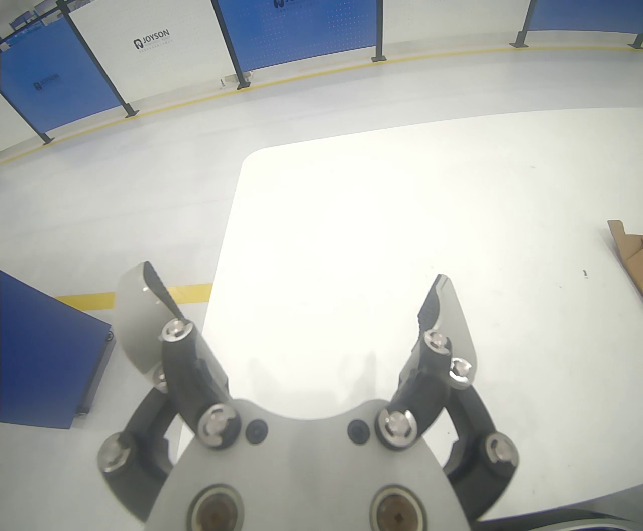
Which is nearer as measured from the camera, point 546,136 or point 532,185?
point 532,185

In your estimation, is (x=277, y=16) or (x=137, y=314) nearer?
(x=137, y=314)

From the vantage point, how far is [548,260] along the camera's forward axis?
0.287m

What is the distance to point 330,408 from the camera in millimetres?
239

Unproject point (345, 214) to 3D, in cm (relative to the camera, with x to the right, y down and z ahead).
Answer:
(5.3, -8.1, 38.5)

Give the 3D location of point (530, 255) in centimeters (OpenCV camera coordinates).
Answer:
(27.9, -1.3, 29.5)

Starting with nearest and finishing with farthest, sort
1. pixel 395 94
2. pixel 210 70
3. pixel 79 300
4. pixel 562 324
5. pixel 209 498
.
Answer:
pixel 209 498 → pixel 562 324 → pixel 79 300 → pixel 395 94 → pixel 210 70

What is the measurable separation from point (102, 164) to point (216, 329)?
283.4 centimetres

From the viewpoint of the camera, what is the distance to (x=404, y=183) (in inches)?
15.93

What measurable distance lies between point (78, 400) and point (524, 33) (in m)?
4.454

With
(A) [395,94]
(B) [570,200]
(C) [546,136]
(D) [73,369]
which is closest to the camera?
(B) [570,200]

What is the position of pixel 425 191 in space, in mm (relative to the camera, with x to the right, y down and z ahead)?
(183, -119, 386)

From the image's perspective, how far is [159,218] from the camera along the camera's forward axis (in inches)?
61.26

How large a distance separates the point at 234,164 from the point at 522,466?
196.9 cm

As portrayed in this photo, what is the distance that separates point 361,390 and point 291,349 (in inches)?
3.48

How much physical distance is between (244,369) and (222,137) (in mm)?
2233

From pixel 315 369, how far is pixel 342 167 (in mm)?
360

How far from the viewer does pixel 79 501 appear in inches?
31.02

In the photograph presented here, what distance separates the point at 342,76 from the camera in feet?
7.710

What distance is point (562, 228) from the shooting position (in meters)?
0.309

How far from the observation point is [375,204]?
0.387 metres

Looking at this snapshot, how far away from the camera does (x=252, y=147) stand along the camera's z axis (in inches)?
72.83

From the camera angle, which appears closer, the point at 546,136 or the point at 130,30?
the point at 546,136
